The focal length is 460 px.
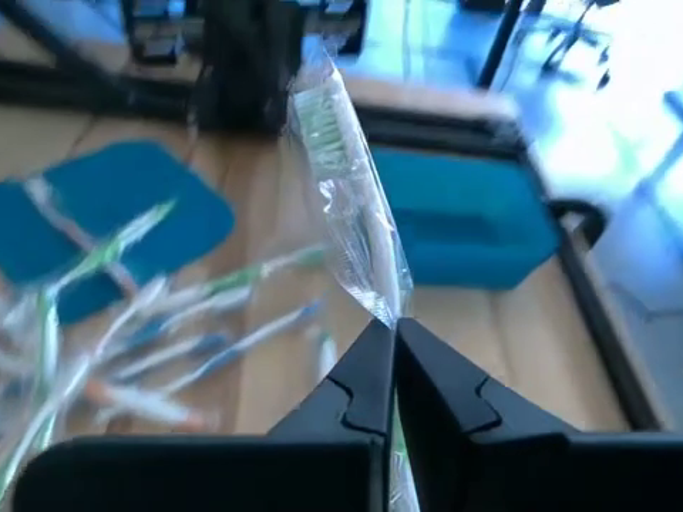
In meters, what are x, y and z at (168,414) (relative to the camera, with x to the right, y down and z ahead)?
(-0.119, 0.110, 0.321)

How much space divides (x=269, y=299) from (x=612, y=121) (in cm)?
285.9

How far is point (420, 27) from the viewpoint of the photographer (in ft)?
9.914

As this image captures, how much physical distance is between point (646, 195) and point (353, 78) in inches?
81.44

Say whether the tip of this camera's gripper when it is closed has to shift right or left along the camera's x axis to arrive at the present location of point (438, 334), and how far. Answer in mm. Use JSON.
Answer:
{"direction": "right", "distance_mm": 75}

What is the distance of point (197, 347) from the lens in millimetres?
365

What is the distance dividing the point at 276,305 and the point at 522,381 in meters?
0.226

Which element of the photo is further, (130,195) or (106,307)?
(130,195)

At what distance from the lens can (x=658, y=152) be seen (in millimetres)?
2444

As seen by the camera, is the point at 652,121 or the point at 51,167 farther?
the point at 652,121

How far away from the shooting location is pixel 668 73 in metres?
3.164

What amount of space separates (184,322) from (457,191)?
1.035ft

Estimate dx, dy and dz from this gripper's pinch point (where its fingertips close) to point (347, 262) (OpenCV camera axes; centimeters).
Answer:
(-1.2, -1.7, 0.8)

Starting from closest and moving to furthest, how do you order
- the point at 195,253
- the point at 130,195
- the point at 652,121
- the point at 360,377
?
the point at 360,377 → the point at 195,253 → the point at 130,195 → the point at 652,121

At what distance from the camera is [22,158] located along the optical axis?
0.489 metres

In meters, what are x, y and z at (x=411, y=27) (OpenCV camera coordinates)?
(0.464, -1.501, 3.002)

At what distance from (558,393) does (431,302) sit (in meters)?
0.135

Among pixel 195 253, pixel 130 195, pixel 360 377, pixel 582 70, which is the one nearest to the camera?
pixel 360 377

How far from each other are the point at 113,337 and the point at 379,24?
3054mm

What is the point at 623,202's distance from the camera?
2.088 meters

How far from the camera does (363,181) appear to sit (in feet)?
0.396

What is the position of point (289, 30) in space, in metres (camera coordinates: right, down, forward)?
(-0.041, -0.180, 0.368)

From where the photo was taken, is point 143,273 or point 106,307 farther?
point 143,273

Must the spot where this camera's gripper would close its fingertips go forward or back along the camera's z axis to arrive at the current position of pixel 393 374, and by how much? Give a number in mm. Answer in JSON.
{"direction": "back", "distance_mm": 25}

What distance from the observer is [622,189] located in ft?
7.076

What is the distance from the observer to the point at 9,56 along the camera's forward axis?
586 millimetres

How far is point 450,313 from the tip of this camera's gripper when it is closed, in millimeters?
340
